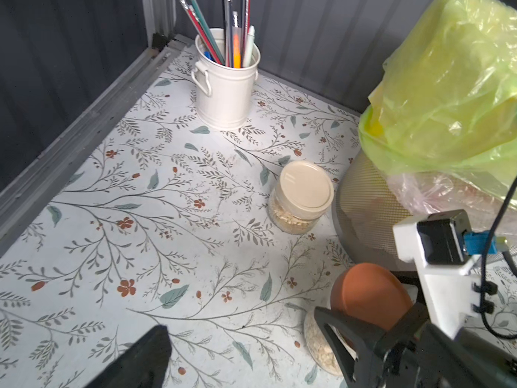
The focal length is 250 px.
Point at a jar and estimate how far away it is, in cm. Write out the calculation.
Location: (301, 195)
Endpoints: (284, 231), (317, 165)
Apparent span = √((317 − 284)² + (231 − 165)²) = 74 px
Physical span ≈ 9.9 cm
Distance from the camera = focal length × physical span ÷ apparent span = 250 × 9.9 ÷ 74 = 33.4 cm
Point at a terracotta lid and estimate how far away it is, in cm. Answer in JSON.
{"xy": [369, 295], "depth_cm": 24.2}
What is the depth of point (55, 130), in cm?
37.6
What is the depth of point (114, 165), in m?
0.347
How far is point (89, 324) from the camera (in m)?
0.255
